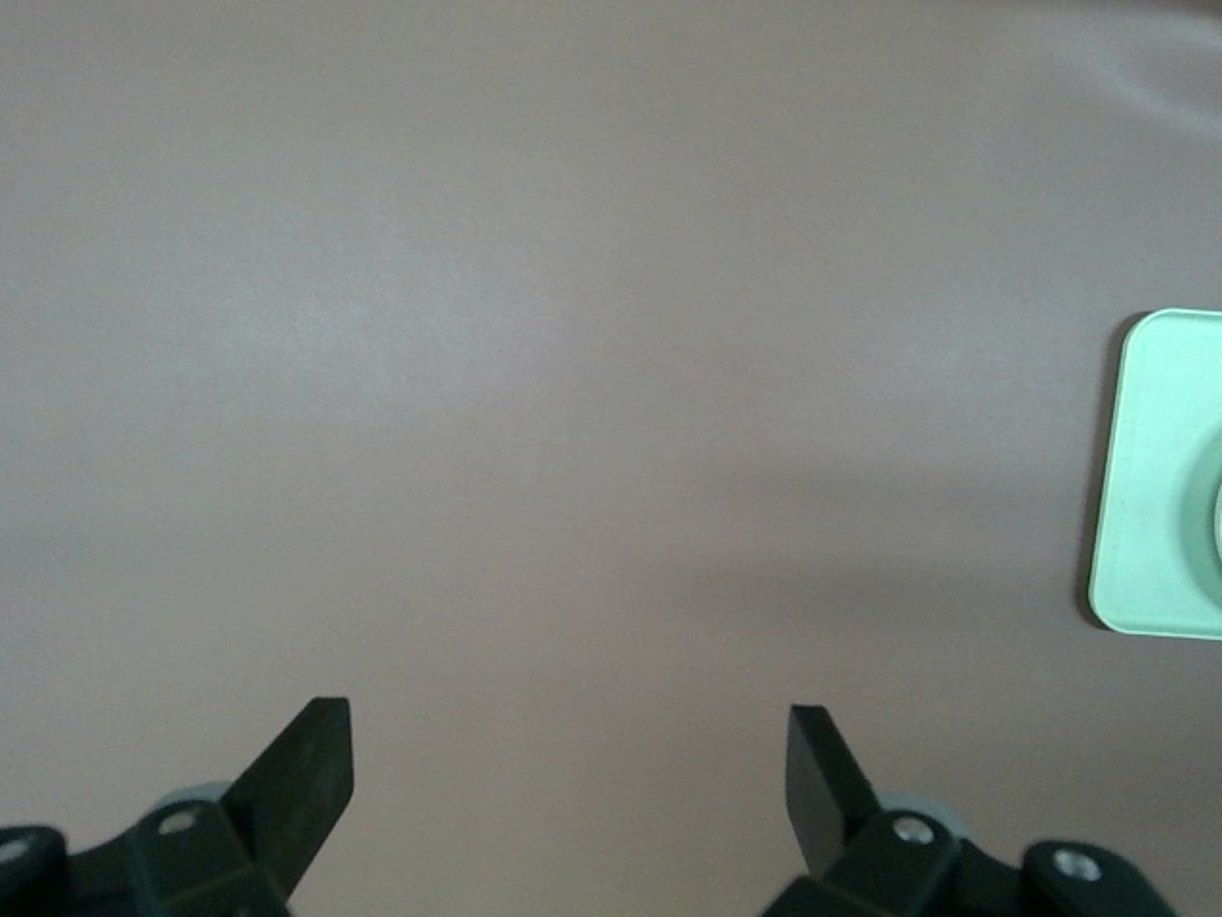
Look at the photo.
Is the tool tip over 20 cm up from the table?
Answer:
yep
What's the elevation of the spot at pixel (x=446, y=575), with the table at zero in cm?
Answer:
0.0 cm
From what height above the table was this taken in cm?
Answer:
60.0 cm
